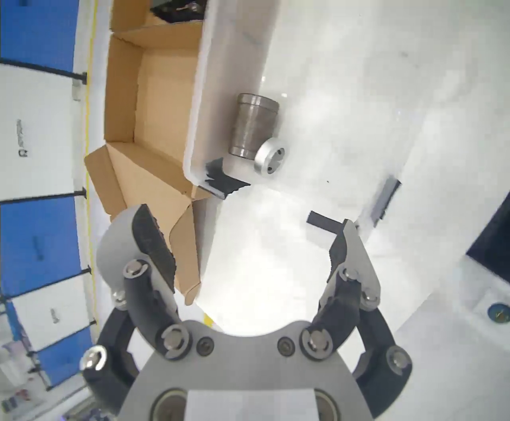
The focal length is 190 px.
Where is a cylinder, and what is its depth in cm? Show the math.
Pixel: (255, 122)
Endpoints: (247, 158), (259, 96)
Size in pixels = sqrt((259 - 247)**2 + (158 - 96)**2) = 63 px
Real size ~ 7.0 cm
Distance from the camera = focal length * real size / size in pixels = 190 * 7.0 / 63 = 21.1 cm
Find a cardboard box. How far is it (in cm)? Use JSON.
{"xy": [151, 61], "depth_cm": 37.0}
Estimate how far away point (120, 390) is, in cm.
5.7
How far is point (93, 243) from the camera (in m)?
2.703
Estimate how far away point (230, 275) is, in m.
0.352
